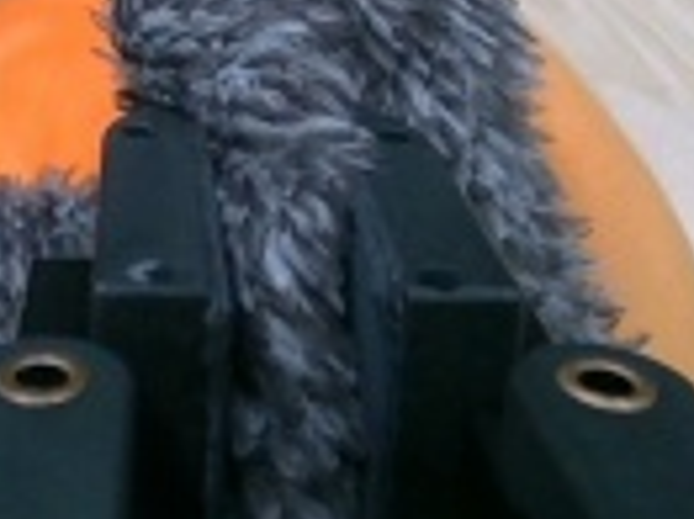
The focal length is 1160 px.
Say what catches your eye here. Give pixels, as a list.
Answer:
- cloth (294,34)

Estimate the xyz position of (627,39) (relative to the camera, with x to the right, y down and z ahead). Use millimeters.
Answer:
(67, -55, 293)

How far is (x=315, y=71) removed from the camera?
104mm

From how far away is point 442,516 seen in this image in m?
0.08

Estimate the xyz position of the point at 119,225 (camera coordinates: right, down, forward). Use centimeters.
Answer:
(-1.6, -0.2, 8.1)

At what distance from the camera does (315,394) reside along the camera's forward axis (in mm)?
88

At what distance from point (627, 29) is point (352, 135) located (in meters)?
0.21

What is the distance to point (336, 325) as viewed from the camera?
9.0 cm

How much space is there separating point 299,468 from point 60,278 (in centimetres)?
2.3

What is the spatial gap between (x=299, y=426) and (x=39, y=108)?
2.36 inches

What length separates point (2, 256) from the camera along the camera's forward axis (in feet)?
0.32

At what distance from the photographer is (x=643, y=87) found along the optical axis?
282 mm

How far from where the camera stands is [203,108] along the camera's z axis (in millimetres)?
100

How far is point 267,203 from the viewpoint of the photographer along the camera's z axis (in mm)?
93
